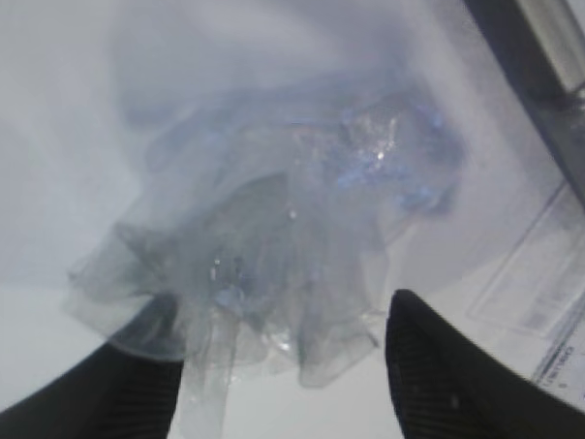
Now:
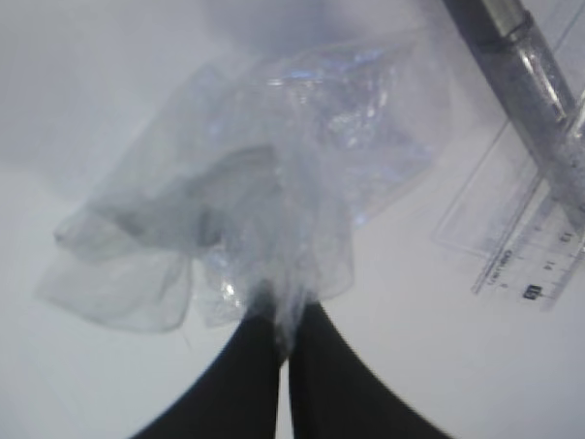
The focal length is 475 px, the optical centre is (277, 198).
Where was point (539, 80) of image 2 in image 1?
out of view
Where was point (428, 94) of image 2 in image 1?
[466, 154]
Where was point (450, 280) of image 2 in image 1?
hidden
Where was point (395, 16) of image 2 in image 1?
[426, 64]
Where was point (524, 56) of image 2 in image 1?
out of view
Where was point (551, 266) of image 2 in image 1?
out of view
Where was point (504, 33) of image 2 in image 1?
[570, 87]
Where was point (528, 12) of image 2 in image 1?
out of view
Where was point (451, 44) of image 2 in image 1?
[497, 95]
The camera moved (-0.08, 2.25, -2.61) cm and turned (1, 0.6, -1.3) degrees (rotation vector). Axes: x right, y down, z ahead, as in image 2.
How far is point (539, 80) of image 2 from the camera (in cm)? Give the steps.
Match in image 1: out of view, so can't triangulate
Estimated depth: about 12.6 cm
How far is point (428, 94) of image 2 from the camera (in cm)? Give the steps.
Match in image 1: (466, 154)
Lens distortion: small
With the camera's turn undone = (466, 154) rotated by (-1, -0.6, 1.3) degrees = (461, 167)
Shift in y = 167 - 94 = 73 px
Pixels from centre = 167 - 198 = -31 px
Depth = (focal length * move down - pixels from centre * move ahead) / shift = (475 * 2.25 - (-31) * (-2.61)) / 73 = (1068.75 - 80.91) / 73 = 987.84 / 73 = 13.5 cm
